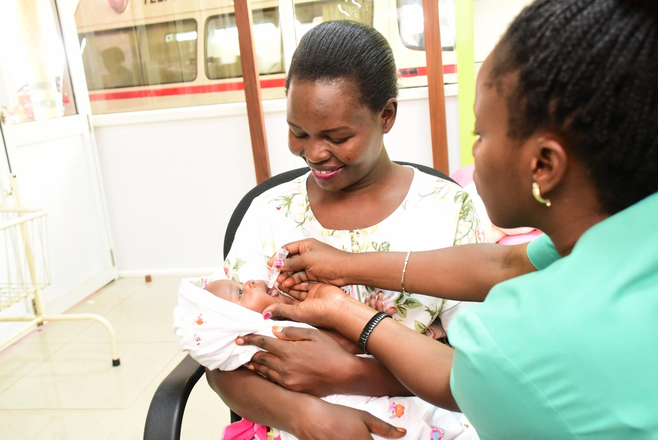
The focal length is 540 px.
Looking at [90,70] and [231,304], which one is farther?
[90,70]

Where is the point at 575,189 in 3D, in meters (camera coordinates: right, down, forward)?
(0.37, -0.05, 0.81)

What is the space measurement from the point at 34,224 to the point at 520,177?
371 cm

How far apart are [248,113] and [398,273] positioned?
2.76m

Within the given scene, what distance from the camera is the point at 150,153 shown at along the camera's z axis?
14.2ft

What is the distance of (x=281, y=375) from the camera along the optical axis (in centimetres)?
126

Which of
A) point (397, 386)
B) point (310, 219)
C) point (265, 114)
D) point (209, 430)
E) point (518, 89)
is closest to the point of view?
point (518, 89)

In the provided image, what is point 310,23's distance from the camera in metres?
4.19

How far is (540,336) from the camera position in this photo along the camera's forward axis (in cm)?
74

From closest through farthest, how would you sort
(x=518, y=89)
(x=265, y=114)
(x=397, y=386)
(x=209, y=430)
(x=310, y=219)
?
(x=518, y=89) → (x=397, y=386) → (x=310, y=219) → (x=209, y=430) → (x=265, y=114)

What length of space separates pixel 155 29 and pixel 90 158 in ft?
3.84

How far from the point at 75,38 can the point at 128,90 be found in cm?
54

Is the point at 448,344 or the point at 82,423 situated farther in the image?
the point at 82,423

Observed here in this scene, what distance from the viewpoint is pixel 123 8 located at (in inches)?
171

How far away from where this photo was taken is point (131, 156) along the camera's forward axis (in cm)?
437

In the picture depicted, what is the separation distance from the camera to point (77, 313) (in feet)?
12.6

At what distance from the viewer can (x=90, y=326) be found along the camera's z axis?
364 cm

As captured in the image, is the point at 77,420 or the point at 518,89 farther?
the point at 77,420

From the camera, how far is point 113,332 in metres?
3.12

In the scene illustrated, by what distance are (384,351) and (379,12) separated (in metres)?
3.49

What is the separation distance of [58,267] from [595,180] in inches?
155

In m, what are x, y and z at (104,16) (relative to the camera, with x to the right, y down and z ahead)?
(-1.81, -1.65, 4.34)

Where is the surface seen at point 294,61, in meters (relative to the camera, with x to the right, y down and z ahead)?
(-0.09, -0.42, 1.42)
